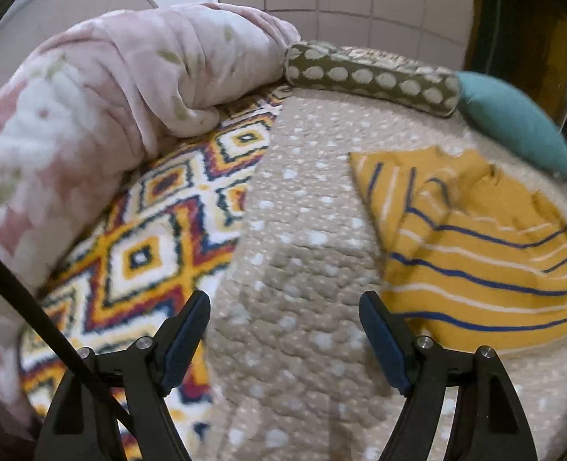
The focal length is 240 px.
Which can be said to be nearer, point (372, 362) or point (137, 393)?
point (137, 393)

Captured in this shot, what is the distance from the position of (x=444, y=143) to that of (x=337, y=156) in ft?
0.792

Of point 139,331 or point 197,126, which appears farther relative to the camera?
point 197,126

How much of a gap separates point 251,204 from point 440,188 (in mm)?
199

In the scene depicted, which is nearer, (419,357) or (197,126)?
(419,357)

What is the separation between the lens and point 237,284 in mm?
191

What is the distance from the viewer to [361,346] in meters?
0.156

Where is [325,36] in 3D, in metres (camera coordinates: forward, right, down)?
(1.456, 0.345, -1.616)

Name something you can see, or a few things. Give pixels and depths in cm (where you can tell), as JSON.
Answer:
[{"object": "beige dotted quilt", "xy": [298, 242], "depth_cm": 21.6}, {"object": "pink fluffy blanket", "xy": [94, 100]}, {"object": "dotted bolster", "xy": [371, 76], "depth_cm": 39.7}, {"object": "patterned blanket", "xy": [152, 235], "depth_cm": 22.6}, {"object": "teal pillow", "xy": [518, 123]}, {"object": "yellow shirt", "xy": [479, 257], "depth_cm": 15.5}]

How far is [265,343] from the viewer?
0.527 ft

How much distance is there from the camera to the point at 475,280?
0.482ft

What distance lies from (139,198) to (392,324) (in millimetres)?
308

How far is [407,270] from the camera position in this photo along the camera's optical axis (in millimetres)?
165

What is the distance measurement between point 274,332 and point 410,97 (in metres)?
0.510

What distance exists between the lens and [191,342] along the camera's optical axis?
7.9cm

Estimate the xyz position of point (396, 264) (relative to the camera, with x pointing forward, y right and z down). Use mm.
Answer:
(170, 89, 27)

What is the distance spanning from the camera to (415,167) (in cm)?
25.2

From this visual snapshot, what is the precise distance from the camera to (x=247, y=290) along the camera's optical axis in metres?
0.187
